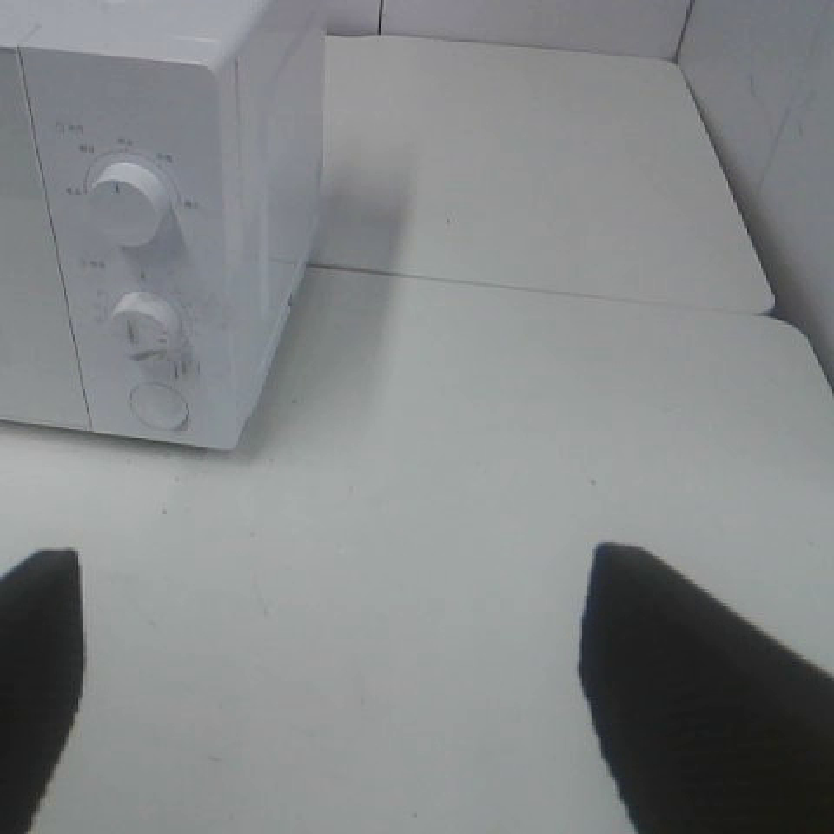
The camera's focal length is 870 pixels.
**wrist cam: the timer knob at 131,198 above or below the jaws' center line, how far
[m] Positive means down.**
-0.006

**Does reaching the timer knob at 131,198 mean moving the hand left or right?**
left

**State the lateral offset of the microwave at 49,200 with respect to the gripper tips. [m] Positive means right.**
-0.137

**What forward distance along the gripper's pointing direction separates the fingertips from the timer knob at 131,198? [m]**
0.321

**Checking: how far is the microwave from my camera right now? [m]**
0.443

